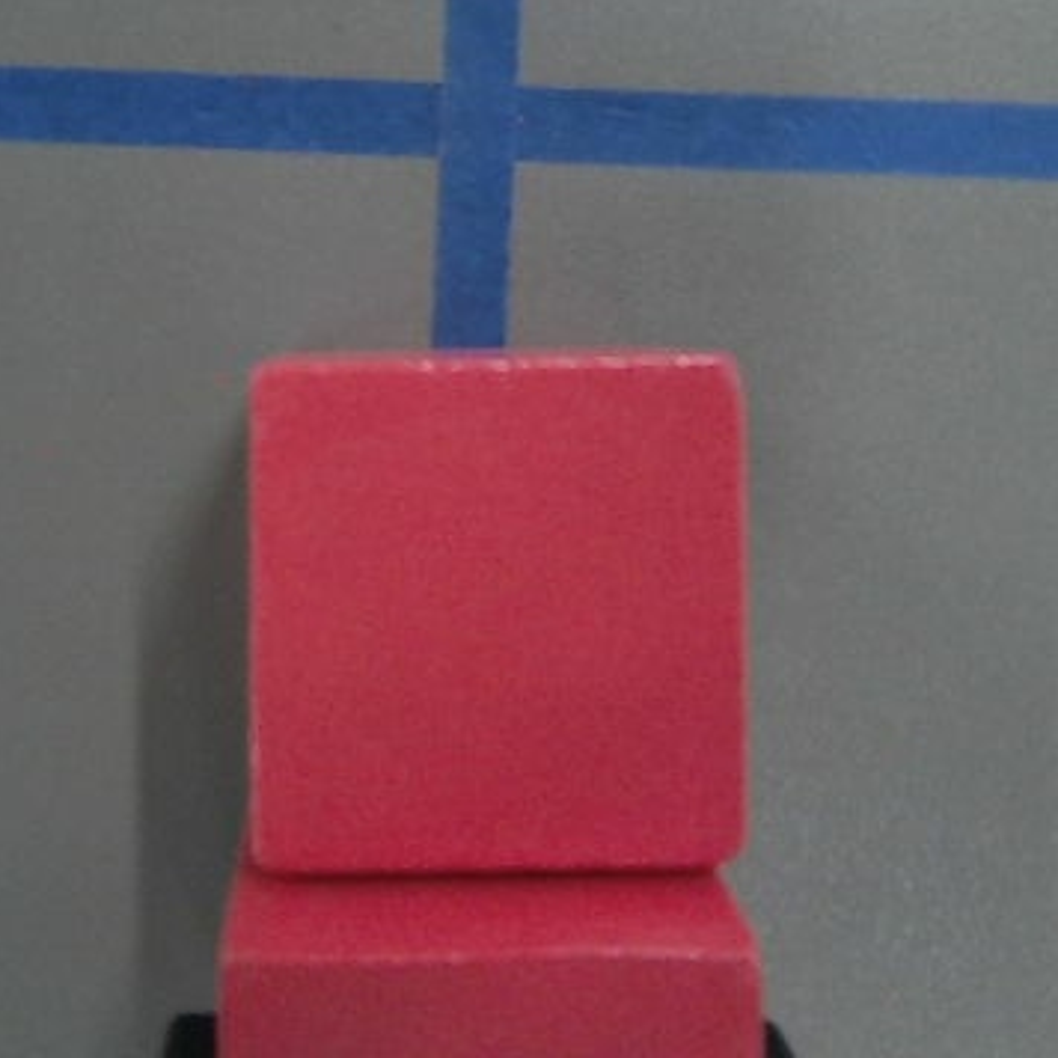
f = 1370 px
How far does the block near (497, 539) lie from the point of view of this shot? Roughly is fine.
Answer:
0.14 m.
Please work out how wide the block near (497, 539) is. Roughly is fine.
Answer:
0.05 m.
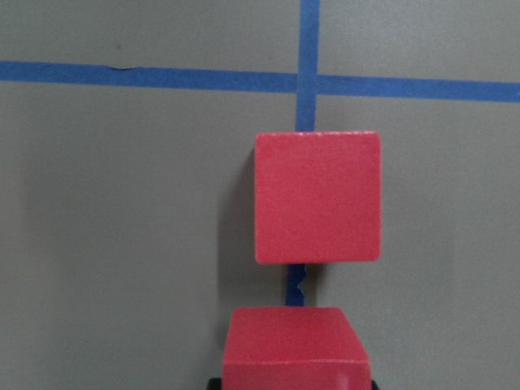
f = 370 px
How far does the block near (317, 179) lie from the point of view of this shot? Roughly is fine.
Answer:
0.15 m.
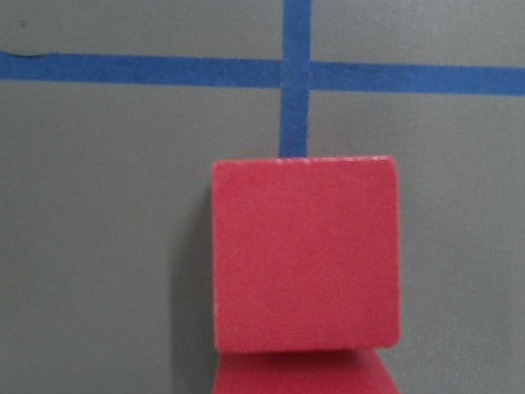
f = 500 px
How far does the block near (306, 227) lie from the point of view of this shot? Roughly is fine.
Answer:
0.13 m.
